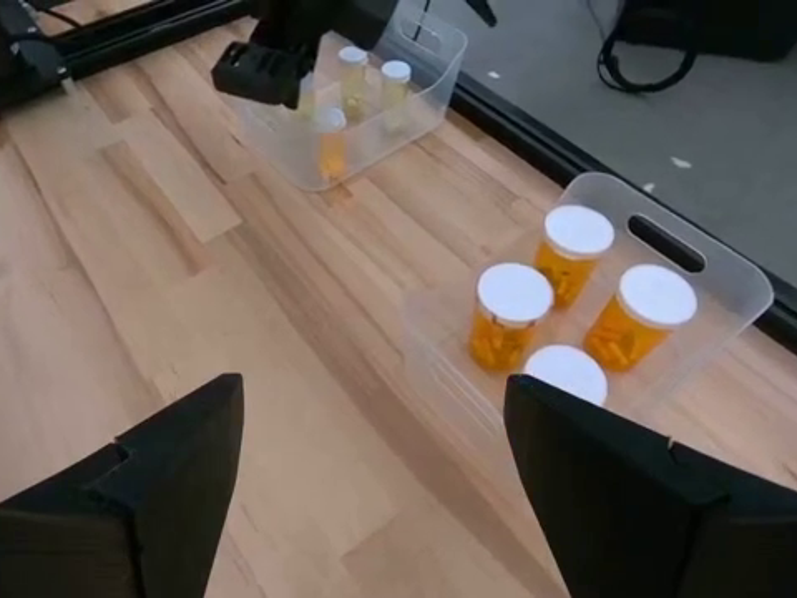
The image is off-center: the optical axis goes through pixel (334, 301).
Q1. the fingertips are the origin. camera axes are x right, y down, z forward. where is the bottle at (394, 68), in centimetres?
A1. 4.7, -23.3, 38.0

